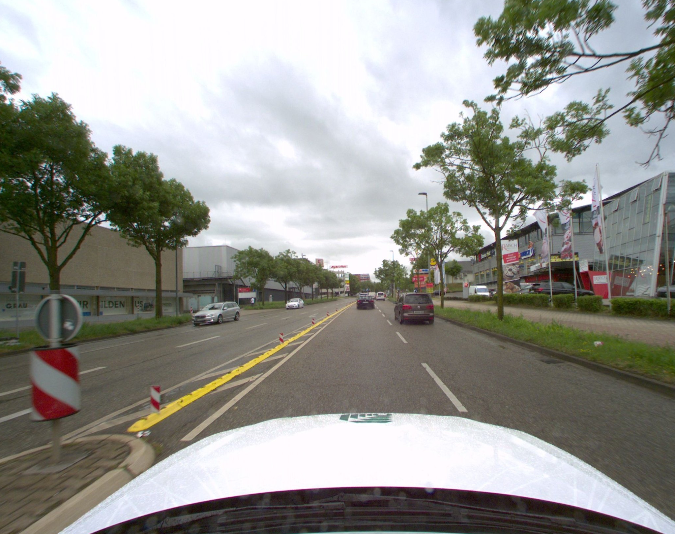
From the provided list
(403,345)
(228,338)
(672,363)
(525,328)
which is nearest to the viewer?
(672,363)

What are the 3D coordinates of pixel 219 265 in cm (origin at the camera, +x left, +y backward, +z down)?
(2145, -6057, -16)

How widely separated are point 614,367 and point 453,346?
12.8 ft

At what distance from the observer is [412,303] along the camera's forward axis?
1510cm

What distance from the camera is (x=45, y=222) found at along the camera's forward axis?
15854 mm

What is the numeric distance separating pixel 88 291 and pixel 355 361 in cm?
3585

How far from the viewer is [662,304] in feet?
36.7

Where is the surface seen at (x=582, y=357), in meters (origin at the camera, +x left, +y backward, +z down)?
(-5.31, -6.40, 1.92)

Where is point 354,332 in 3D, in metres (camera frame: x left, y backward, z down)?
(-0.71, -12.85, 2.66)

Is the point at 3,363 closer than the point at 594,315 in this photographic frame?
Yes

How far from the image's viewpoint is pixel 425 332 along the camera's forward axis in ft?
40.4

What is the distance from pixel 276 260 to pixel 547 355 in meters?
41.3

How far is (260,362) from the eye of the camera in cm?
759

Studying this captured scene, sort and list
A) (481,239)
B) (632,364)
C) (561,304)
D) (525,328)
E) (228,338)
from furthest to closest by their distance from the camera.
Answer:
(481,239)
(561,304)
(228,338)
(525,328)
(632,364)

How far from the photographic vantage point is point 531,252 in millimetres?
50269

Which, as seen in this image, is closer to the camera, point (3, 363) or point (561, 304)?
point (3, 363)

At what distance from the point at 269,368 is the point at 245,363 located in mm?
1145

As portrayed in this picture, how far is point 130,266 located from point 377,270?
4572 centimetres

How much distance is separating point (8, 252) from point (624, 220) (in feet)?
183

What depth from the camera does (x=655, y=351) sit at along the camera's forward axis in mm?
5585

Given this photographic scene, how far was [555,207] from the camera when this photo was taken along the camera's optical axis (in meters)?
13.2

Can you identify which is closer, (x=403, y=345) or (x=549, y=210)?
(x=403, y=345)

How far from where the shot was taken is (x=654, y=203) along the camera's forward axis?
85.9ft
